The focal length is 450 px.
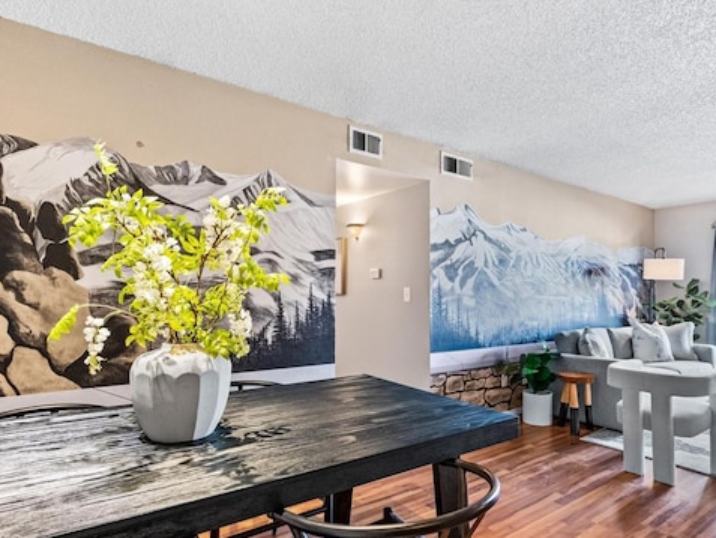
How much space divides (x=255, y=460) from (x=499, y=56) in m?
2.32

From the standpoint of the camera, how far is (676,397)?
297 cm

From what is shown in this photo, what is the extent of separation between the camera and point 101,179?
2547mm

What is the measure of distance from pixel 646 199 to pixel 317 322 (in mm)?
4952

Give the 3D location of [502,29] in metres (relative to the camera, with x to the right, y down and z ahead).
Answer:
(0.71, -1.16, 2.20)

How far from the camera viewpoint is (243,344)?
1401 millimetres

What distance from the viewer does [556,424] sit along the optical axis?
13.5 feet

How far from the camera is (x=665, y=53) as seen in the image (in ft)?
7.67

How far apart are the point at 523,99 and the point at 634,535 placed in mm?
2647

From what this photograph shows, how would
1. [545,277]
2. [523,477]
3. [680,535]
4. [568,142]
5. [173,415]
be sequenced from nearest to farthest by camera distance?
1. [173,415]
2. [680,535]
3. [523,477]
4. [568,142]
5. [545,277]

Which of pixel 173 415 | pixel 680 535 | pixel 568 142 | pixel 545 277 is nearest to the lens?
pixel 173 415

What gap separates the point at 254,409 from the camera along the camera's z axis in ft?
5.68

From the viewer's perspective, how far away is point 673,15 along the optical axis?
6.69 ft

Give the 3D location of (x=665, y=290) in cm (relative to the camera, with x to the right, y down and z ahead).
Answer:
(442, 31, 615)

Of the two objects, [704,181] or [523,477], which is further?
[704,181]

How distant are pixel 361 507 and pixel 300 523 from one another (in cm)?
186

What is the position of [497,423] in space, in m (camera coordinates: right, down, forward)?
(0.47, 0.52, 1.46)

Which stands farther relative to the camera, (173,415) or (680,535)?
(680,535)

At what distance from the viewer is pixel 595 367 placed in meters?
4.02

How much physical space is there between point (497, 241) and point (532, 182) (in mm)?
873

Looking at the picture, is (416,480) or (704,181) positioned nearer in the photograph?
(416,480)

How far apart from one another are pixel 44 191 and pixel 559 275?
15.0ft

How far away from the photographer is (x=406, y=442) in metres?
1.29
